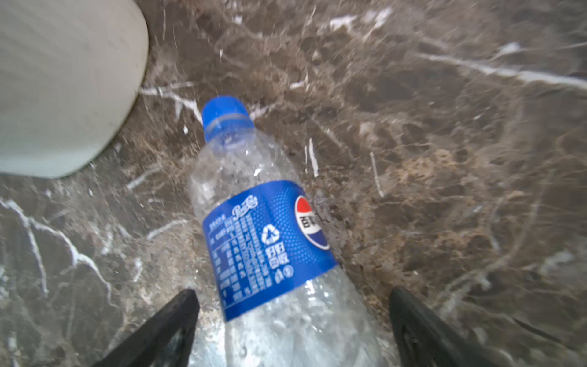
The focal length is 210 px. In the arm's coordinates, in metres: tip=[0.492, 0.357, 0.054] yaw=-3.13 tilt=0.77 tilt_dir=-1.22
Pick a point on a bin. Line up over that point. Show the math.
Bin: at (63, 79)
Going straight down, the gripper lands at: (291, 299)
Gap right in the image ≈ -0.178 m
Gap up in the image ≈ 0.138 m
Image right, in the arm's axes = (cos(yaw), sin(yaw)) = (cos(-3.13), sin(-3.13)) = (-1.000, -0.012)
Image up, in the arm's axes = (-sin(yaw), cos(yaw)) = (0.012, -1.000)
Move = gap right * image right + gap up * image up = -0.178 * (-1.000, -0.012) + 0.138 * (0.012, -1.000) = (0.180, -0.136) m
New position = tip + move = (0.492, 0.357) + (0.180, -0.136) = (0.672, 0.221) m
Length of the move = sqrt(0.180^2 + (-0.136)^2) = 0.226 m
Lined up already (within 0.02 m)? 0.226 >= 0.02, so no
